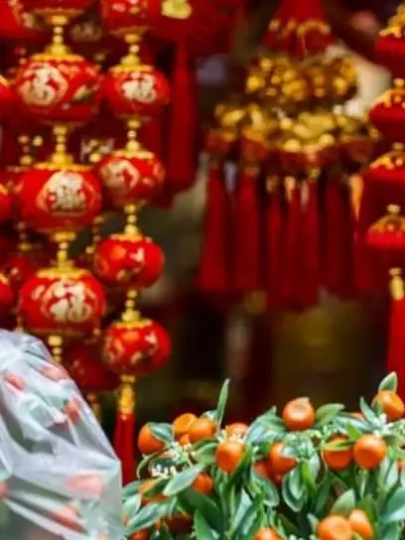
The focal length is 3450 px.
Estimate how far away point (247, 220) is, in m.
4.96
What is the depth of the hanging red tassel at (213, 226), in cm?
495.9
